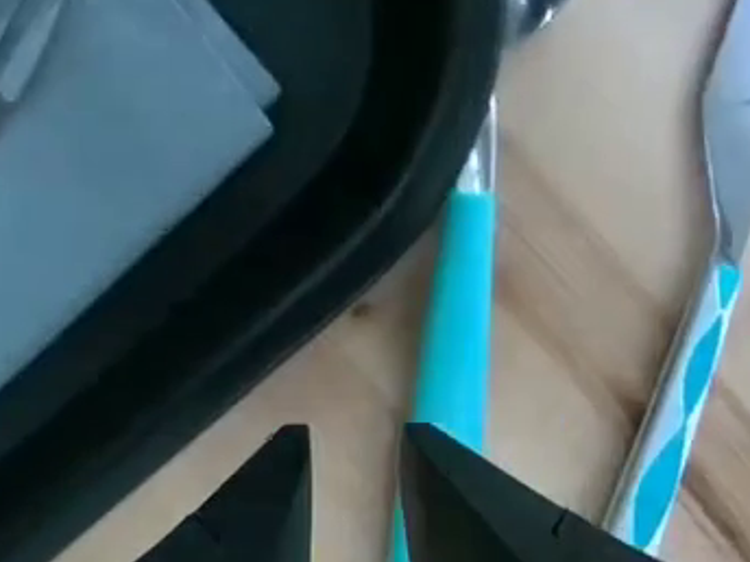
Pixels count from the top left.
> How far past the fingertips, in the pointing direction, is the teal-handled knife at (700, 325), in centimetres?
Approximately 5.1 centimetres.
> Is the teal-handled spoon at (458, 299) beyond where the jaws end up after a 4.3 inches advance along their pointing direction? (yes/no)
No.
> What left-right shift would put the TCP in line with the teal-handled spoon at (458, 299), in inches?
0.9 inches to the right.
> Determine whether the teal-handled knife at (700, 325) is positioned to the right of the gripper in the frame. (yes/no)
Yes.
